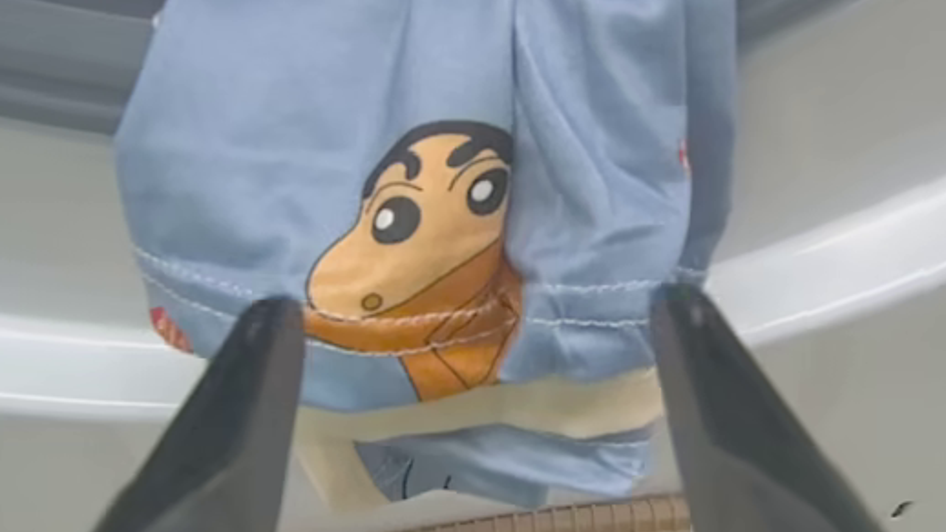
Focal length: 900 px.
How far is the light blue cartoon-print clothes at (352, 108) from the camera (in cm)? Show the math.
Real size: about 10.5 cm
Edge pixels: (125, 108), (735, 108)
Apparent size = 735 - 125 = 610 px
Depth = focal length * real size / apparent size = 900 * 10.5 / 610 = 15.5 cm
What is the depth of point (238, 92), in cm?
14.8
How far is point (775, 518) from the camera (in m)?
0.072
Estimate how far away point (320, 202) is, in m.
0.145
